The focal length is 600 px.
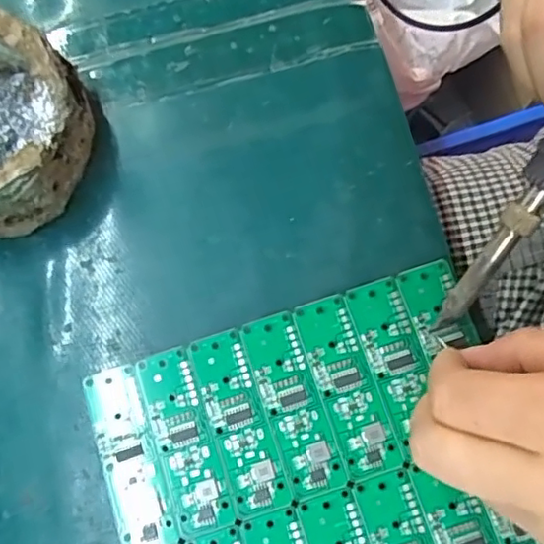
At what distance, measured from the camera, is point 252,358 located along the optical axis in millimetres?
231

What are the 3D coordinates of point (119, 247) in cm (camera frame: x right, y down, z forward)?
(-6.5, -1.0, 25.7)

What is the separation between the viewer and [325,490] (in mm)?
217

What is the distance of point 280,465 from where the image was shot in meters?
0.219

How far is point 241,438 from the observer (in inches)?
8.78

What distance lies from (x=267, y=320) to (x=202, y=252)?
4.4cm

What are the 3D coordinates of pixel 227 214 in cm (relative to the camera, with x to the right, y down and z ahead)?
(-1.9, -2.4, 25.8)

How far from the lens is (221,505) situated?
21.7cm

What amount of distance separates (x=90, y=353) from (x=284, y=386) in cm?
8.3

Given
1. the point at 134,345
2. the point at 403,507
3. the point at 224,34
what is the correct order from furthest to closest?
1. the point at 224,34
2. the point at 134,345
3. the point at 403,507

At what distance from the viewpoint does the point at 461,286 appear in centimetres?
22.1

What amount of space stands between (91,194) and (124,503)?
0.426 feet

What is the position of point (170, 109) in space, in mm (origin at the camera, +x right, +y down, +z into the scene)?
(-45, -72, 270)

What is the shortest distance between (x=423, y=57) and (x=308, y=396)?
58.8 cm

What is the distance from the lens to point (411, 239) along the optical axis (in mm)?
250

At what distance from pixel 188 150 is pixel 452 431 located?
0.161 metres

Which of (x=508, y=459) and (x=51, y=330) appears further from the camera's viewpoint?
(x=51, y=330)

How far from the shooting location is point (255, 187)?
0.854 ft

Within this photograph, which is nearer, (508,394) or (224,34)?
(508,394)

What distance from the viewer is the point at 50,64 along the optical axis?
238 mm

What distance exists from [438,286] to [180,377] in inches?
4.21

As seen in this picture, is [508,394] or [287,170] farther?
[287,170]

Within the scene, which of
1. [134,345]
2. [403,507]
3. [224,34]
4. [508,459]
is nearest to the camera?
[508,459]
